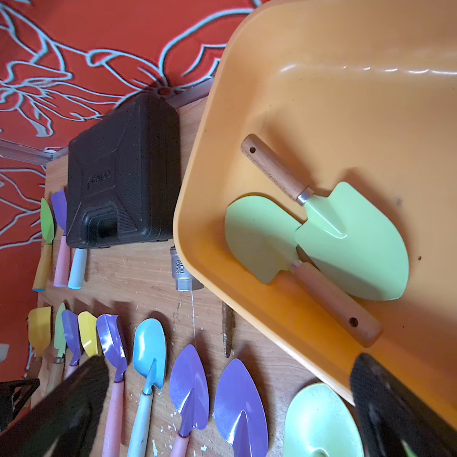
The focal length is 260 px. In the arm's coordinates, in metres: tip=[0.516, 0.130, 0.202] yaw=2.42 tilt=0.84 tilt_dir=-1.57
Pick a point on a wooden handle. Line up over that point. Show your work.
Wooden handle: pixel (345, 310)
Spot straight below the gripper: (337, 308)
Offset right in the image ≈ 0.007 m
Offset up in the image ≈ 0.000 m
Image right, in the arm's axes = (cos(yaw), sin(yaw)) = (cos(2.42), sin(2.42)) = (-0.751, 0.661)
Image up, in the arm's axes = (-sin(yaw), cos(yaw)) = (-0.661, -0.751)
Move = offset right × image right + offset up × image up = 0.007 × (-0.751, 0.661) + 0.000 × (-0.661, -0.751) = (-0.005, 0.005) m
Goal = tip + move = (0.516, 0.130) + (-0.005, 0.005) = (0.511, 0.135) m
Distance to move = √((-0.005)² + 0.005²) = 0.007 m
Lined up already (within 0.02 m)? 0.007 < 0.02, so yes
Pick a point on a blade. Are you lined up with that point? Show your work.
Blade: pixel (262, 227)
Spot straight below the gripper: (337, 308)
Offset right in the image ≈ -0.082 m
Offset up in the image ≈ 0.070 m
Image right, in the arm's axes = (cos(yaw), sin(yaw)) = (cos(2.42), sin(2.42)) = (-0.751, 0.661)
Image up, in the arm's axes = (-sin(yaw), cos(yaw)) = (-0.661, -0.751)
Move = offset right × image right + offset up × image up = -0.082 × (-0.751, 0.661) + 0.070 × (-0.661, -0.751) = (0.015, -0.107) m
Goal = tip + move = (0.516, 0.130) + (0.015, -0.107) = (0.531, 0.023) m
Distance to move = √(0.015² + (-0.107)²) = 0.108 m
Lined up (within 0.02 m)? 0.108 ≥ 0.02, so no
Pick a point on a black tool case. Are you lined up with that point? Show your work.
Black tool case: pixel (122, 192)
Spot straight below the gripper: (337, 308)
Offset right in the image ≈ -0.268 m
Offset up in the image ≈ 0.121 m
Image right, in the arm's axes = (cos(yaw), sin(yaw)) = (cos(2.42), sin(2.42)) = (-0.751, 0.661)
Image up, in the arm's axes = (-sin(yaw), cos(yaw)) = (-0.661, -0.751)
Move = offset right × image right + offset up × image up = -0.268 × (-0.751, 0.661) + 0.121 × (-0.661, -0.751) = (0.121, -0.268) m
Goal = tip + move = (0.516, 0.130) + (0.121, -0.268) = (0.637, -0.138) m
Distance to move = √(0.121² + (-0.268)²) = 0.294 m
Lined up (within 0.02 m)? 0.294 ≥ 0.02, so no
